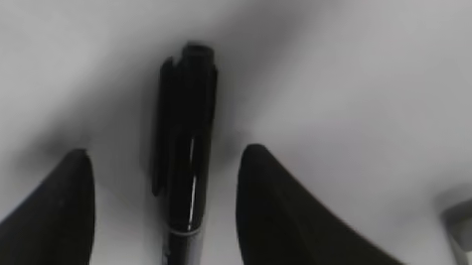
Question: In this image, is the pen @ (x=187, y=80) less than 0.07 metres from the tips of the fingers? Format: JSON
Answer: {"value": true}

